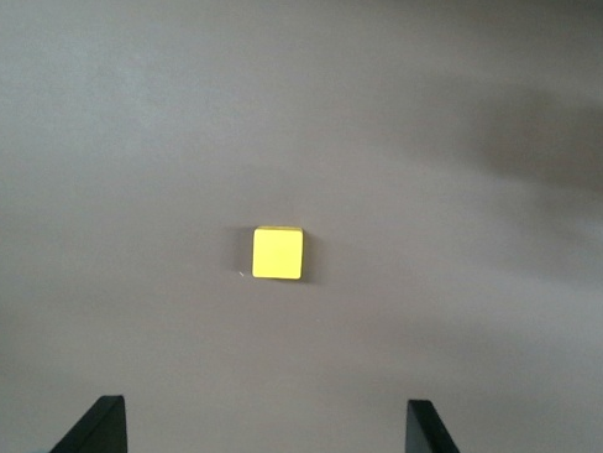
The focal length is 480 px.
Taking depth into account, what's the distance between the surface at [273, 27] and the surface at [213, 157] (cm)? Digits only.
15.5
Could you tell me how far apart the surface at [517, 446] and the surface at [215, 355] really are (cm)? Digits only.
36.3
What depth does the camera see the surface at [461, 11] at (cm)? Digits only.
51.4
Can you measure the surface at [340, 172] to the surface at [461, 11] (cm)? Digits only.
21.4
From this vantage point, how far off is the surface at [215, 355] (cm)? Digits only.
54.6
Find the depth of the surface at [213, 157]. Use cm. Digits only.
53.1
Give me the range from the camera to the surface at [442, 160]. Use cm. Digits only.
52.5
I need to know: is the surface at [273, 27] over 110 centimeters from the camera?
no
